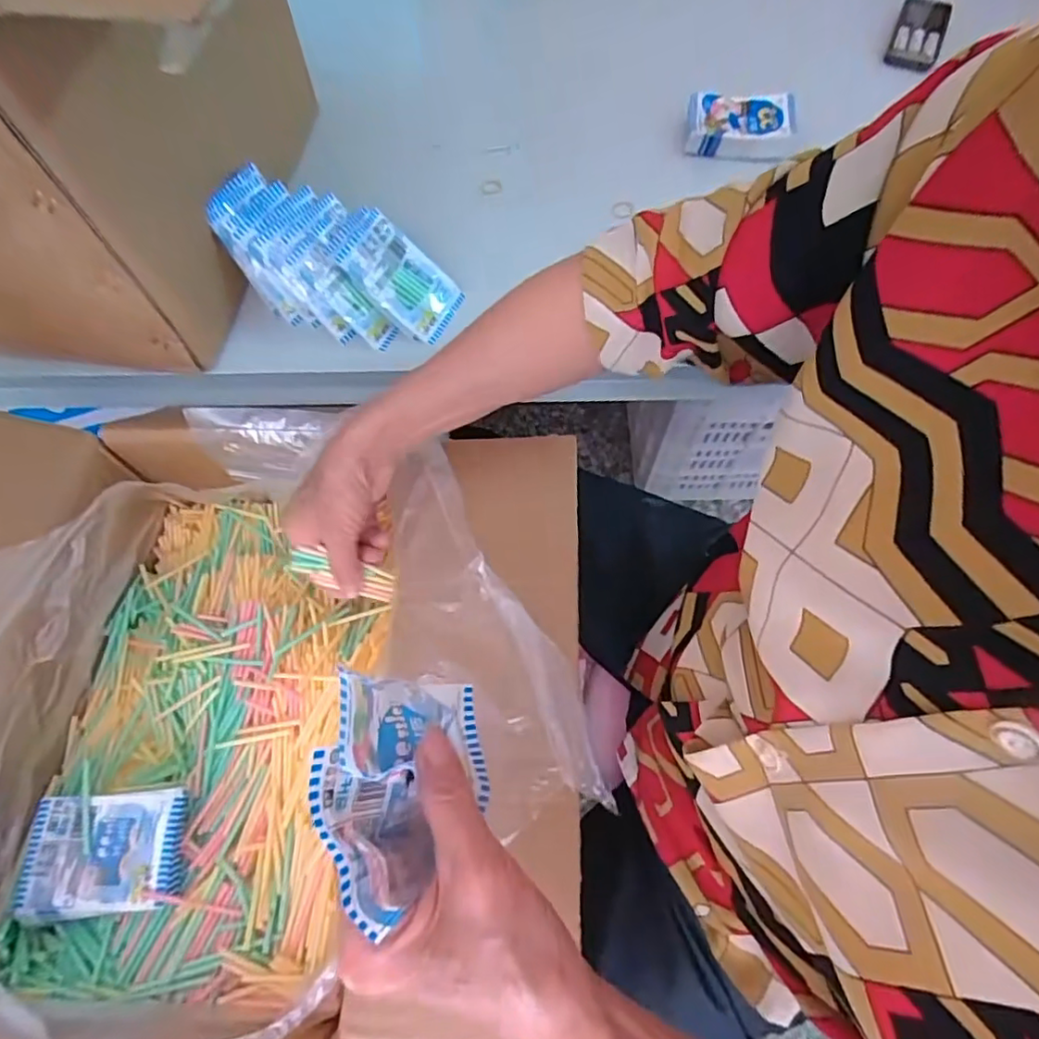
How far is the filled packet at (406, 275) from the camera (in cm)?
52.1
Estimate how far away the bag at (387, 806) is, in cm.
23.2
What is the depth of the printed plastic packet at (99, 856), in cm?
39.3
